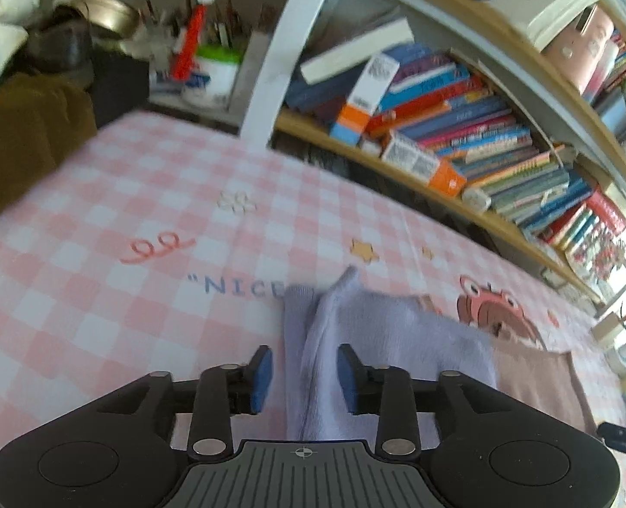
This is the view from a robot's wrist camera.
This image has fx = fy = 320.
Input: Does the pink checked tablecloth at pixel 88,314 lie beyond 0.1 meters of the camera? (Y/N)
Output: Y.
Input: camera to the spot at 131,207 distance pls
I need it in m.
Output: About 0.25 meters.
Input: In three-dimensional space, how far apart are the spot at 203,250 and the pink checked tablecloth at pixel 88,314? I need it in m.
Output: About 0.11 meters.
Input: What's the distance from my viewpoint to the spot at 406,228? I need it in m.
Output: About 0.42 meters.
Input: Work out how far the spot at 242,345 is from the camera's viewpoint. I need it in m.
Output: About 0.20 meters.
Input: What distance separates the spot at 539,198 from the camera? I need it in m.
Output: About 0.52 meters.
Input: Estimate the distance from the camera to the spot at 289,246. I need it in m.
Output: About 0.29 meters.
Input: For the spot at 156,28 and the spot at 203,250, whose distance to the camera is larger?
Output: The spot at 156,28.
